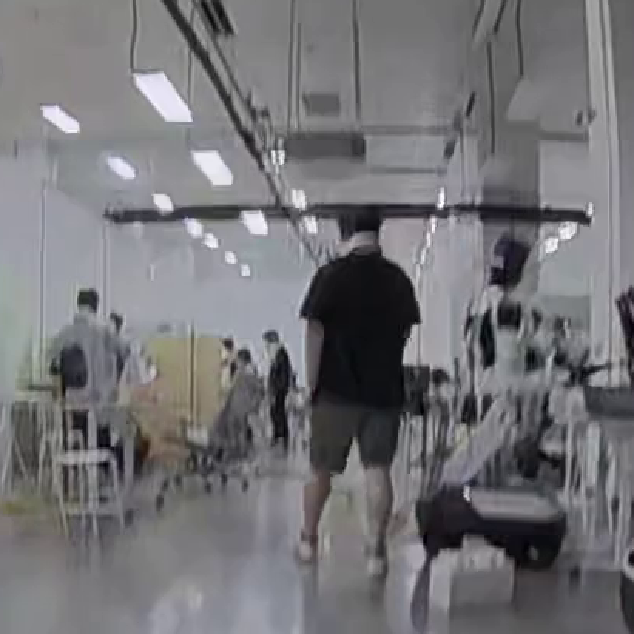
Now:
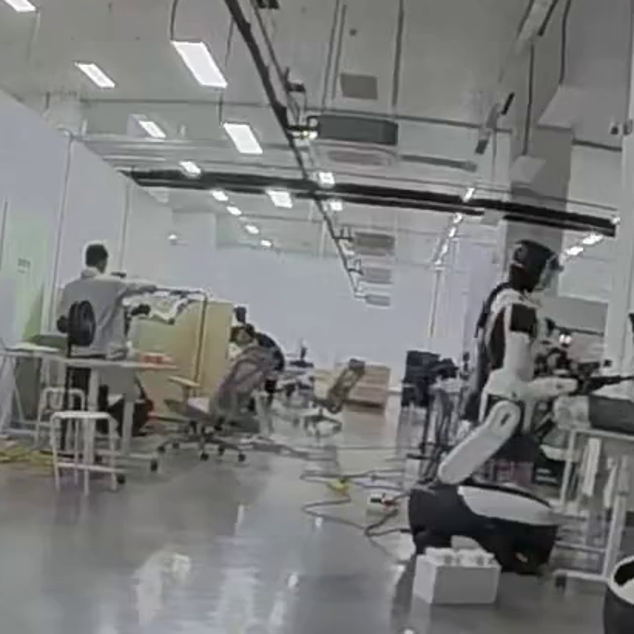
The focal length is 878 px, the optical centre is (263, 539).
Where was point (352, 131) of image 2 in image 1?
[320, 149]
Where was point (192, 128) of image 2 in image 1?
[161, 163]
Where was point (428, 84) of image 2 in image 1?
[389, 94]
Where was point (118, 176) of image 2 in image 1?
[93, 218]
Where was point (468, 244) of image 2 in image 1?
[446, 250]
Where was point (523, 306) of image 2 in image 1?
[508, 302]
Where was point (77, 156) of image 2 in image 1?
[51, 202]
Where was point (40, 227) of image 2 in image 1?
[22, 277]
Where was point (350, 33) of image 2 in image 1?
[308, 51]
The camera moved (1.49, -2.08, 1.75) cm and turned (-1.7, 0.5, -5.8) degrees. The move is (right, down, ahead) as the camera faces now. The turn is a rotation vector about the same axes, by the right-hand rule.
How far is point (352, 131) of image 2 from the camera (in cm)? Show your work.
In image 1: (320, 149)
Lens distortion: too large to triangulate
Depth by eye ≈ 702.8 cm
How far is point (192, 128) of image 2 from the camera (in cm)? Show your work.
In image 1: (161, 163)
Lens distortion: too large to triangulate
Depth by eye ≈ 722.6 cm
